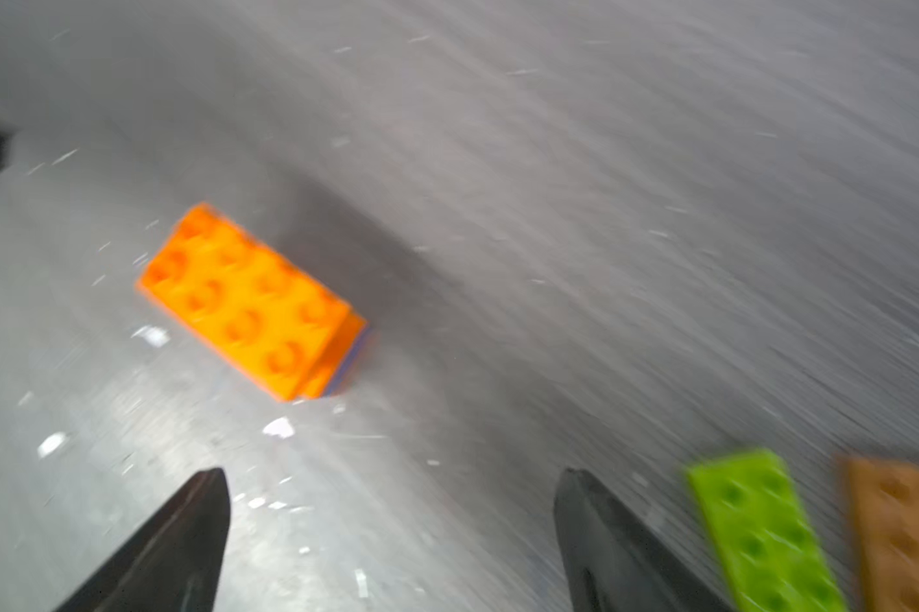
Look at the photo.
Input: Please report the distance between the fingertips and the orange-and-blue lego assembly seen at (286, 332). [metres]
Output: 0.056 m
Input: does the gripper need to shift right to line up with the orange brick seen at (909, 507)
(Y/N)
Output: Y
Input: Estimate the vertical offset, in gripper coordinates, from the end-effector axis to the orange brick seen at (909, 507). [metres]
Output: 0.056 m down
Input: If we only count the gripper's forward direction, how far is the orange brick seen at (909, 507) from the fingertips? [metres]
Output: 0.035 m
